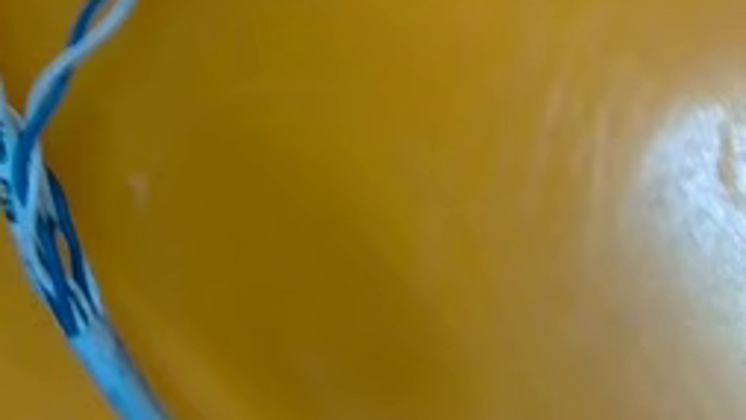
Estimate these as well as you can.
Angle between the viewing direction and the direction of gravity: 22 deg
